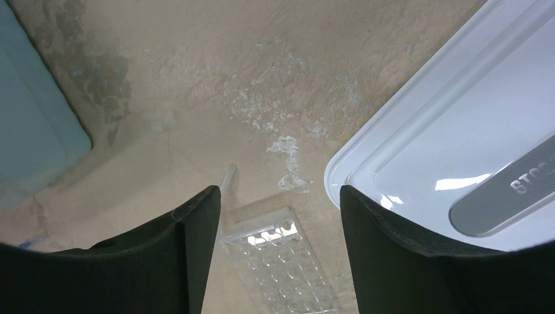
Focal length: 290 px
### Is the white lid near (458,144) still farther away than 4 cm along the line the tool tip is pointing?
yes

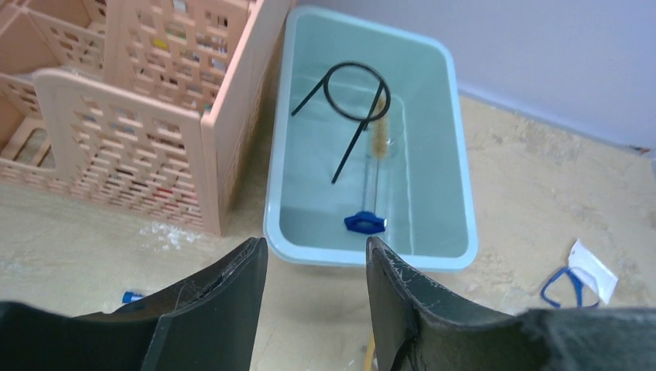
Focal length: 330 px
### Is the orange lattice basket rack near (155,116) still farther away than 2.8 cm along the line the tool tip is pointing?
yes

